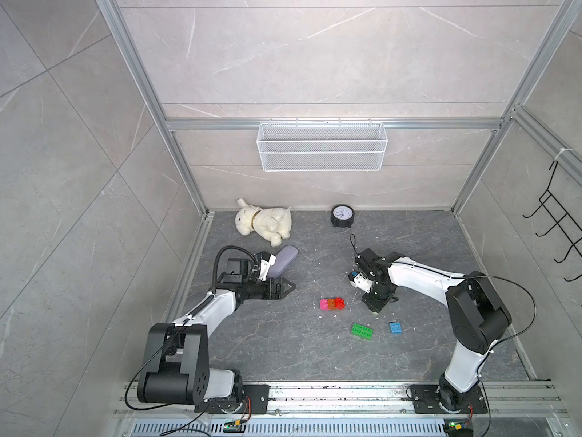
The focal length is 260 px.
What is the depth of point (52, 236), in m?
0.563
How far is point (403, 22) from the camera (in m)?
0.721
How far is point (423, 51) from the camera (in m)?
0.777
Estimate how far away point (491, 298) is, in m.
0.506
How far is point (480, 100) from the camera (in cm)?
89.4
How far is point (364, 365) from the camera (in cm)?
81.0
